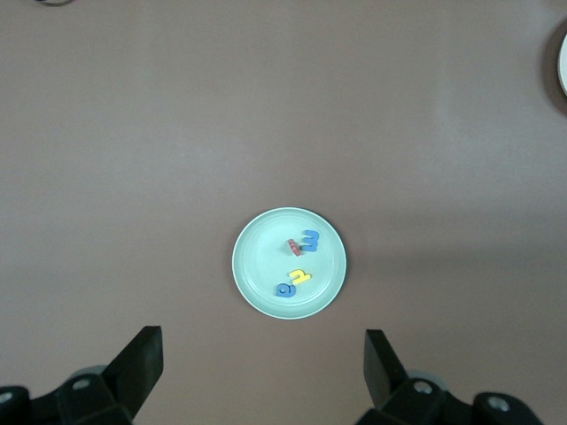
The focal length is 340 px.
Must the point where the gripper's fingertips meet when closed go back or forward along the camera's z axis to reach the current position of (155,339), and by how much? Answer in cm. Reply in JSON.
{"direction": "back", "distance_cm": 2.2}

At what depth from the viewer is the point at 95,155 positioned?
62.1 cm

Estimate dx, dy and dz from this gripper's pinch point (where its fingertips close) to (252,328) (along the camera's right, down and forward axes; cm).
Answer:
(-5.2, 14.8, 47.6)

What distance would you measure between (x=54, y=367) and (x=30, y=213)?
299 millimetres

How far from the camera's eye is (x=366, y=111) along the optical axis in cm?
60.0

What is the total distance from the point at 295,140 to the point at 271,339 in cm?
36.9

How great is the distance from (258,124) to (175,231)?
0.245 metres

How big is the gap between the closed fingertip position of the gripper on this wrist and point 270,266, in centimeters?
46.3

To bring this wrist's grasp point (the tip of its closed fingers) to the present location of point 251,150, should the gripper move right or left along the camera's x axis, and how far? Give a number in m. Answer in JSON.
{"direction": "left", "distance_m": 0.052}

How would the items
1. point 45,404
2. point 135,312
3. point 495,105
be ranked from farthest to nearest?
point 135,312 → point 495,105 → point 45,404

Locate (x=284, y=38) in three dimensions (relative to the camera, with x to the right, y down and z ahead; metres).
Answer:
(-0.003, -0.309, 0.594)

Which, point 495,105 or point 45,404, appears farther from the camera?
point 495,105

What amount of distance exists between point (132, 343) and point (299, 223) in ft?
1.618

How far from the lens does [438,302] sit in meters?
0.625

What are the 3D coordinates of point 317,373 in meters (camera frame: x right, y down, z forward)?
(0.059, 0.296, 0.644)

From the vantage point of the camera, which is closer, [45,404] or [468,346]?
[45,404]

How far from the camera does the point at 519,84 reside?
58.9cm

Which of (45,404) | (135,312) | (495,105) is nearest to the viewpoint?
(45,404)

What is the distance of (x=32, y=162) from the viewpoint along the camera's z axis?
62.6cm

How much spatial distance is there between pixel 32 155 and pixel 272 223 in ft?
1.505

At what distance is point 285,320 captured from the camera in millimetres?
637

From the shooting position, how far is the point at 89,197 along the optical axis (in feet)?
2.061

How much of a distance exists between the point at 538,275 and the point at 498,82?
0.352 metres

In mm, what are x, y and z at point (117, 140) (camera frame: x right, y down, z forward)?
(-306, -138, 618)

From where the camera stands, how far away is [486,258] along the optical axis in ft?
2.020

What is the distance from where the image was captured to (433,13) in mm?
583

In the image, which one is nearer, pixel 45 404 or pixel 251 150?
pixel 45 404
